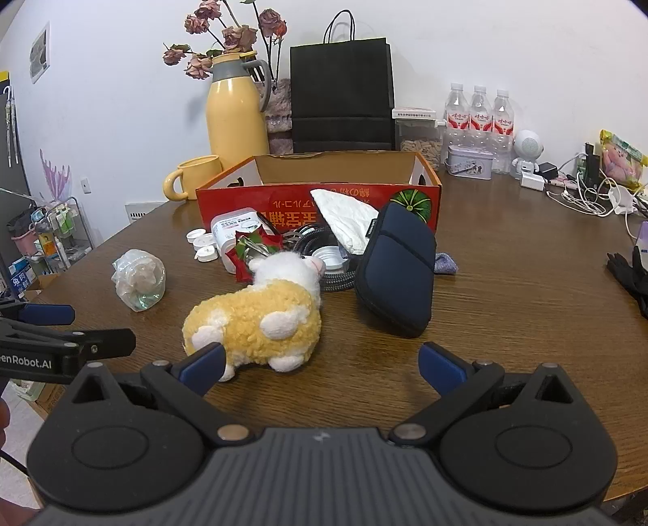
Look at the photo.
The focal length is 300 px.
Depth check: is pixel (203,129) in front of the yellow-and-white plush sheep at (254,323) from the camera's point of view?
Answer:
No
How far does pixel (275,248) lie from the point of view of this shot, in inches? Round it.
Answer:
12 inches
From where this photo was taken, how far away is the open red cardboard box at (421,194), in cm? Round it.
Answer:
34 centimetres
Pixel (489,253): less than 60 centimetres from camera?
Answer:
Yes
